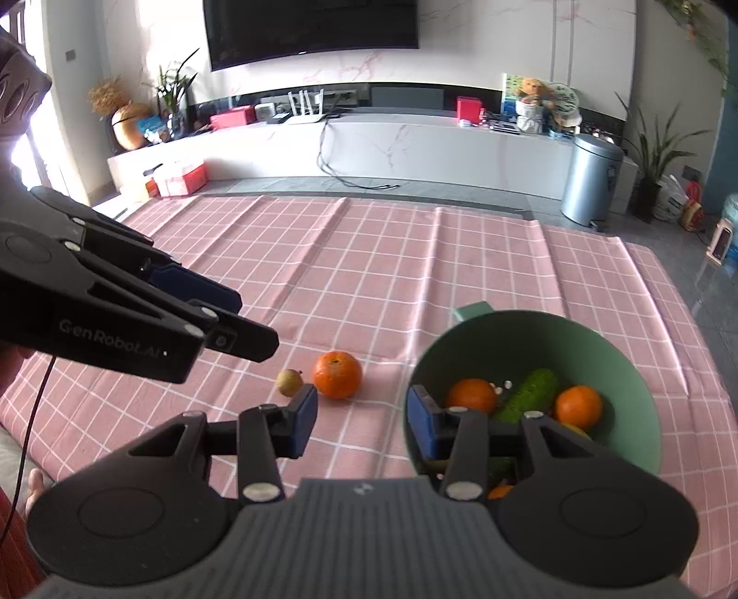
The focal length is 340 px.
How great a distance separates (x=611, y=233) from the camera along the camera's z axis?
1304 mm

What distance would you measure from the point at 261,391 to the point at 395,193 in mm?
1438

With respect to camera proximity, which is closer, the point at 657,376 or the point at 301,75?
the point at 657,376

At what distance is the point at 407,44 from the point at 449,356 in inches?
67.79

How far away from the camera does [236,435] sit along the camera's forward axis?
0.282 feet

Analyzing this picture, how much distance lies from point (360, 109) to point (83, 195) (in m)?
2.20

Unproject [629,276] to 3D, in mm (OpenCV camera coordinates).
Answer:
(418, -54, 424)

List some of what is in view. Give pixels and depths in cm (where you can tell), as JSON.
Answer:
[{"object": "loose orange", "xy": [338, 374], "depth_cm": 29.0}, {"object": "white TV bench", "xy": [415, 138], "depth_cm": 153.8}, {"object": "green bowl", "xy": [613, 370], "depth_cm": 22.9}, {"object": "small brownish fruit", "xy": [289, 383]}]

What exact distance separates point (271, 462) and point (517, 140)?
176.2 cm

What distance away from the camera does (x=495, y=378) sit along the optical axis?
29.5 centimetres

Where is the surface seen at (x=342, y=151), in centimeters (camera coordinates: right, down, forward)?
(-11.5, -82.5, 165.5)

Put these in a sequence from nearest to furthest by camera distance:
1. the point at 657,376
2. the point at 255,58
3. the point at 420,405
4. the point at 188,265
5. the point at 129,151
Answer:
the point at 420,405 → the point at 657,376 → the point at 188,265 → the point at 255,58 → the point at 129,151

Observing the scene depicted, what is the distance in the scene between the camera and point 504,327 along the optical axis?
27.0 centimetres

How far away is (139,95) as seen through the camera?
1.75 m

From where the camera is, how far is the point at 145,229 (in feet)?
1.98

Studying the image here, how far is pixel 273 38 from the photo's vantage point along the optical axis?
4.564ft

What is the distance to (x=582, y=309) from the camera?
0.38 metres

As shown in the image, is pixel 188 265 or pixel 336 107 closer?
pixel 188 265
